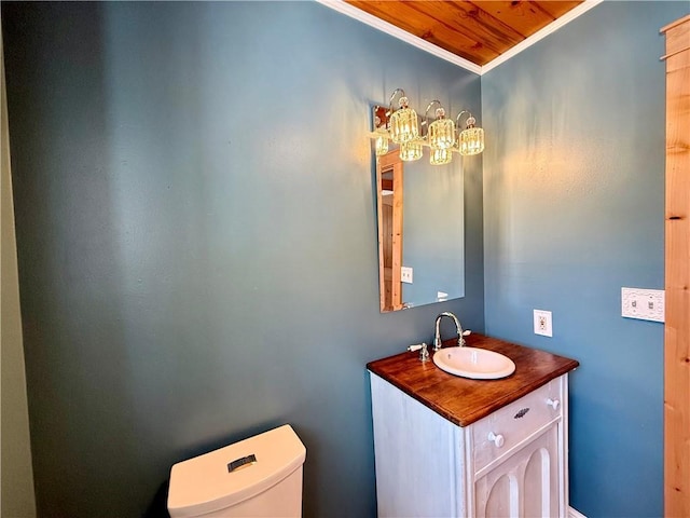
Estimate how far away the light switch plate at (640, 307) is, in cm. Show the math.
Opposite edges: (620, 305), (664, 305)
Actual span ≈ 17.8 cm
Span in pixels = 664 - 620 = 44 px
Focal length ≈ 280 px
Distance = focal length · actual span / span in pixels = 280 · 17.8 / 44 = 113.3 cm
